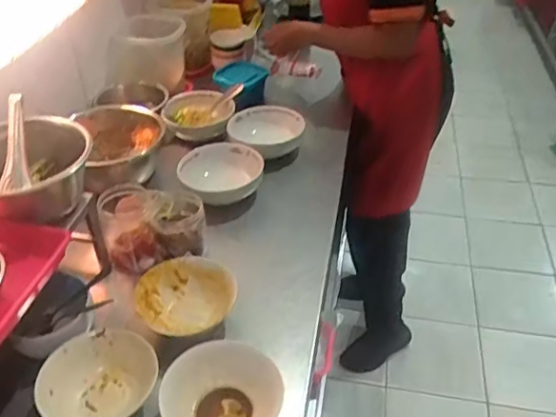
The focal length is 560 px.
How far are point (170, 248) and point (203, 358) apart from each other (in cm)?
22.2

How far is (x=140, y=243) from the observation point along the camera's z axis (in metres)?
0.957

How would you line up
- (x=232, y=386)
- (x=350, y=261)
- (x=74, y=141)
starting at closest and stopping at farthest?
(x=232, y=386) → (x=74, y=141) → (x=350, y=261)

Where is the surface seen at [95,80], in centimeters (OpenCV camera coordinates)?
(-43.6, -30.7, 131.0)

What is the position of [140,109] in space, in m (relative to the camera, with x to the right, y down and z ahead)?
(-0.307, -0.222, 1.226)

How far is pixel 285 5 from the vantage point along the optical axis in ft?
6.413

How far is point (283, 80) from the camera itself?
156.1 cm

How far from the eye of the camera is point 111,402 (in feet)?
2.532

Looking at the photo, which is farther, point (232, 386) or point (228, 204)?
point (228, 204)

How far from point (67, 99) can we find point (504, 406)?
5.162 feet

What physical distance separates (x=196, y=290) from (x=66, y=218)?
9.69 inches

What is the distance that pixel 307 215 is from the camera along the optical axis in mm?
1300

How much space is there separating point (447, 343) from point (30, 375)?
150.1 centimetres

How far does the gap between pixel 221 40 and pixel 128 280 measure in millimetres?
805

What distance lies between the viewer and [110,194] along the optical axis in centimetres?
99.2

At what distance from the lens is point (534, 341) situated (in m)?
1.947

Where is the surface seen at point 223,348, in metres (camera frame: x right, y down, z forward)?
(-0.077, 0.197, 0.775)

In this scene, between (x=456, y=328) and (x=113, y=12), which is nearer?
(x=113, y=12)

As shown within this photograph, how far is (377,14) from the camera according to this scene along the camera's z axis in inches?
45.68

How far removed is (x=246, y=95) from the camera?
4.735ft

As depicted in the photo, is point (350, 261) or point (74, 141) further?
point (350, 261)

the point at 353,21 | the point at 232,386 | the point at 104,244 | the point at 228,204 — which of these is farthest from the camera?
the point at 353,21

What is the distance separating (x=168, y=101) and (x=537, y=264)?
1.639m
